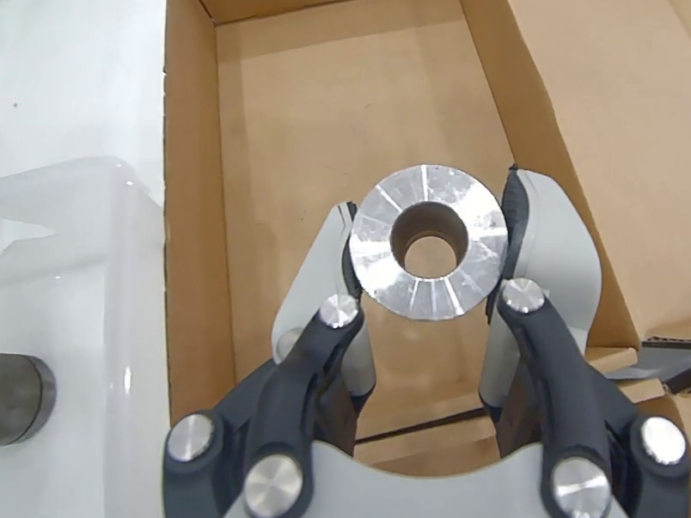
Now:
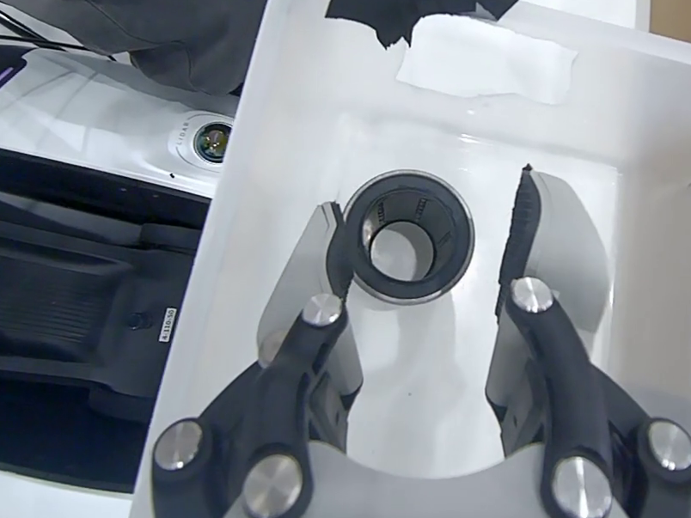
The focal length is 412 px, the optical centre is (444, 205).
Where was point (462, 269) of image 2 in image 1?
out of view
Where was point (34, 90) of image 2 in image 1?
out of view
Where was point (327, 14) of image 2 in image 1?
out of view
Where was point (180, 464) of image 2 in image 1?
on the gripper
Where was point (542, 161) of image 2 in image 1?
[127, 267]
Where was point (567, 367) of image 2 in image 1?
on the gripper
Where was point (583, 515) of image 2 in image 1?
on the gripper
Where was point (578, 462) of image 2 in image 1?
on the gripper
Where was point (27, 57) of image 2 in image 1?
out of view
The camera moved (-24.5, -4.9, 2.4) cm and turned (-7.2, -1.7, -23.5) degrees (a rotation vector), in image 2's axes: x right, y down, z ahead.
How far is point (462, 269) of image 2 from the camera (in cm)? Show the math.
Same point in image 1: out of view, so can't triangulate
Estimated depth: about 15.2 cm
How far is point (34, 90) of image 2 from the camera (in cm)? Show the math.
Same point in image 1: out of view, so can't triangulate
Estimated depth: about 43.4 cm
